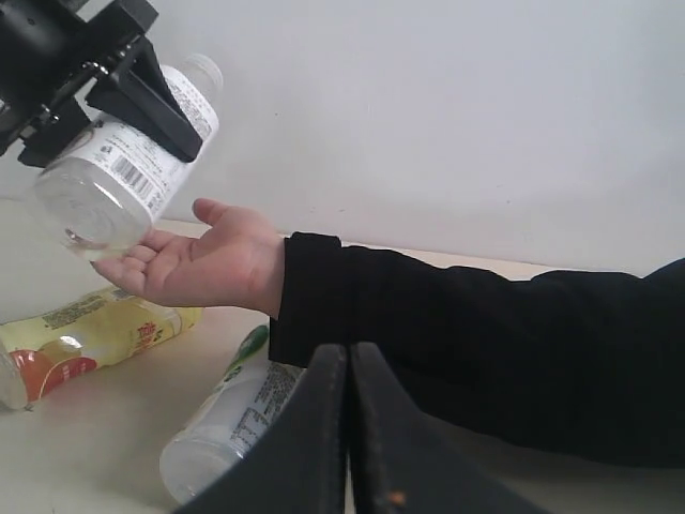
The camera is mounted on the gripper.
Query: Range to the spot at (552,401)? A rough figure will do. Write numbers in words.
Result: thirty centimetres
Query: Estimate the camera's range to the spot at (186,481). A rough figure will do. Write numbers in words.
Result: thirty-one centimetres
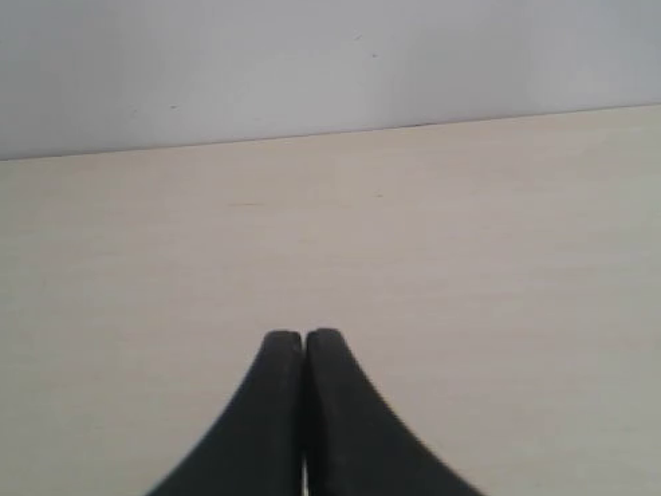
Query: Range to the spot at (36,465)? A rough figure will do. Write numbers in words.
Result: thirty-six centimetres
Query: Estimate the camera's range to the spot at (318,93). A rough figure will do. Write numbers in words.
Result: sixty-nine centimetres
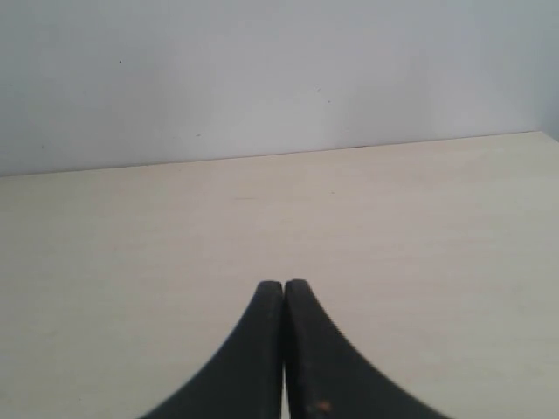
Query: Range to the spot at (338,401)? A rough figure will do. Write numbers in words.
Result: six centimetres
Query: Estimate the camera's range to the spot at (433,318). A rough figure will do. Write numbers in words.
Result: thirty-eight centimetres
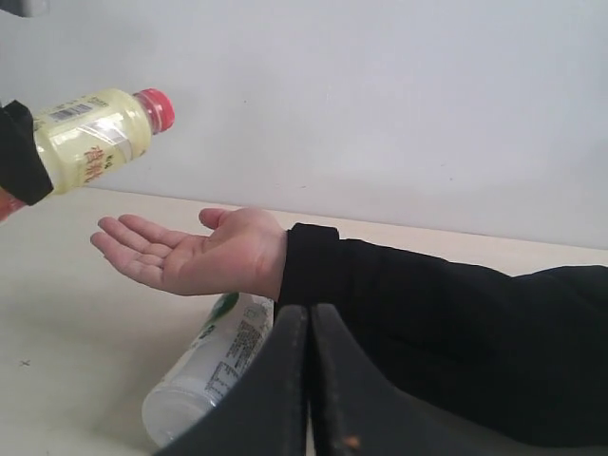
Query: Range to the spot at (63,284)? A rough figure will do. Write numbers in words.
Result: fifty-two centimetres
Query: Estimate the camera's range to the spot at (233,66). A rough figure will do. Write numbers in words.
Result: sixty-six centimetres
